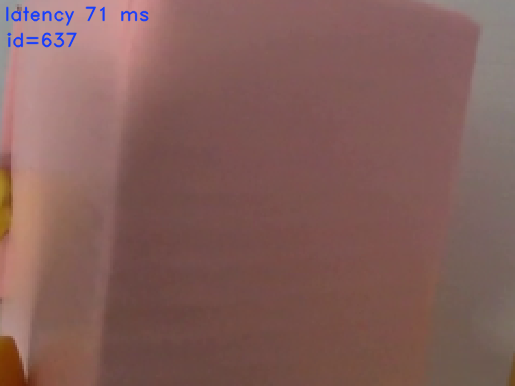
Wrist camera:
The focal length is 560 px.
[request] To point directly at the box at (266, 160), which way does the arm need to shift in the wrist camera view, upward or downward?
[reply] up
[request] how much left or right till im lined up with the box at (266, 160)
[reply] left 0.001 meters
